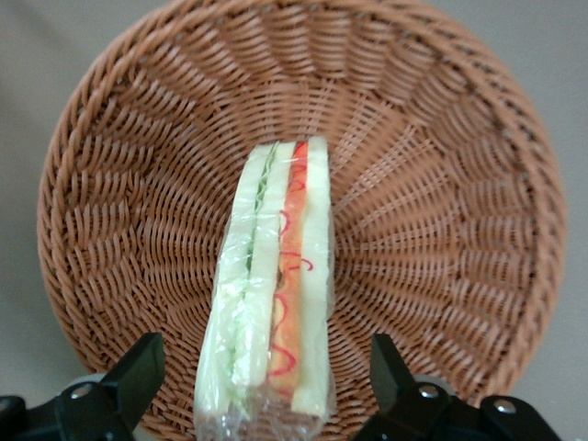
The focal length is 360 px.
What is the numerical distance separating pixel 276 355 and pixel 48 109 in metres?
0.240

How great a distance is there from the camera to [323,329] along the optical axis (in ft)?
0.488

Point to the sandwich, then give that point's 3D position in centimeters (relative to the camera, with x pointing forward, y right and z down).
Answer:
[277,286], at (15.3, -0.8, 2.6)

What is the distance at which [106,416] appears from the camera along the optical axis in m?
0.090

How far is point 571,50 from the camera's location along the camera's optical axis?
8.27 inches

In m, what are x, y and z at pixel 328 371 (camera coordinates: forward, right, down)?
(0.143, 0.013, 0.059)

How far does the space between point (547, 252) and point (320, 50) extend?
162mm

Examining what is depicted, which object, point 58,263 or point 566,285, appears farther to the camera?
point 566,285

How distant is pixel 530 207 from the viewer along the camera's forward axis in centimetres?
18.5

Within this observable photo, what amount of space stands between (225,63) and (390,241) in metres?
0.148

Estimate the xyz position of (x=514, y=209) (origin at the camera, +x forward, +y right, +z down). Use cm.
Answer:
(19.4, 12.0, -0.9)

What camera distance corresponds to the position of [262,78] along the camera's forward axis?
21.7cm

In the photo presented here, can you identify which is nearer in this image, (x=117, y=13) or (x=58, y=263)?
(x=58, y=263)

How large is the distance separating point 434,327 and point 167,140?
21.7 centimetres

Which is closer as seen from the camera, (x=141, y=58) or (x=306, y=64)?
(x=141, y=58)

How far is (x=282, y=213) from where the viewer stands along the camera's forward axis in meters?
0.177

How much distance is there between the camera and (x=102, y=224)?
0.751ft

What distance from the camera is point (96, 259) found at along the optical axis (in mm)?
231
